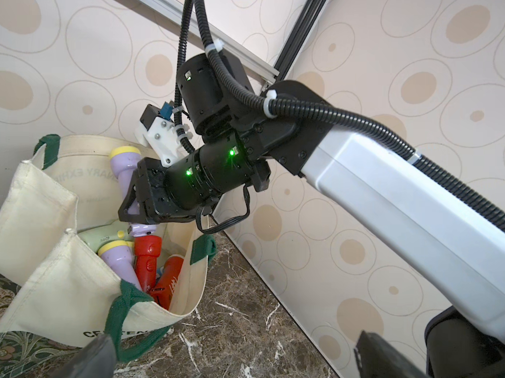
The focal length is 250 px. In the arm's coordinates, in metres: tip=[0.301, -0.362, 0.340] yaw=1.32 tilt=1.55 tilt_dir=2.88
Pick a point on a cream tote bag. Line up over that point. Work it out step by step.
Cream tote bag: pixel (70, 293)
Going straight down, the gripper lands: below the image
Error right in the image: about -0.099 m
Error up in the image: about 0.117 m
Image right, in the arm's axes = (cos(yaw), sin(yaw)) = (cos(1.32), sin(1.32)) = (0.248, 0.969)
Image up, in the arm's axes = (-sin(yaw), cos(yaw)) = (-0.969, 0.248)
Move = error right * image right + error up * image up = -0.099 * (0.248, 0.969) + 0.117 * (-0.969, 0.248) = (-0.138, -0.067) m
Goal = tip + move = (0.301, -0.362) + (-0.138, -0.067) = (0.163, -0.429) m
Distance to move = sqrt((-0.138)^2 + (-0.067)^2) = 0.153 m
Already lined up (within 0.02 m)? 0.153 >= 0.02, so no
